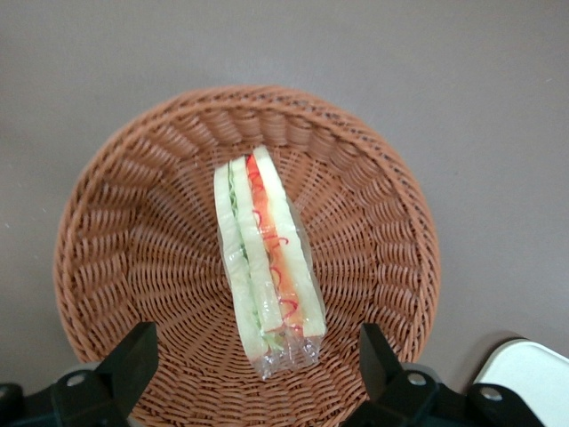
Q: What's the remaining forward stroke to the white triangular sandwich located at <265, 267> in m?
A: That'd be 0.048 m.
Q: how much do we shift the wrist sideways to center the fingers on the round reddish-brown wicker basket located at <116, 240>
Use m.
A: It's 0.130 m to the left.
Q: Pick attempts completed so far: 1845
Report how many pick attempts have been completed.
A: 1845 pick attempts
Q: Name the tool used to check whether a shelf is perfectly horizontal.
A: A spirit level
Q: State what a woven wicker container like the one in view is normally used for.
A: It is normally used for holding or carrying things such as food or household items.
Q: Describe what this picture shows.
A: A wrapped sandwich lies in a round reddish-brown wicker basket on a grey surface, with two black gripper fingers at the bottom edge and part of a white object at the lower right.
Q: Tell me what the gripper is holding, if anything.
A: Nothing, the gripper is empty.
